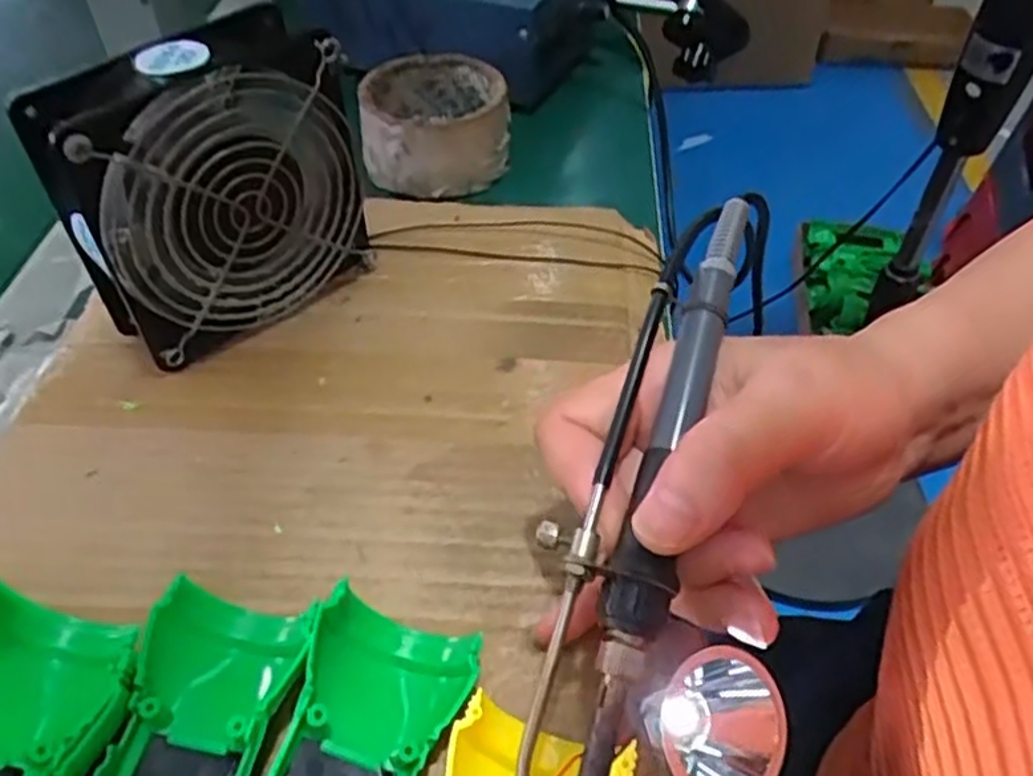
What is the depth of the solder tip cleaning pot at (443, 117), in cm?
48.1
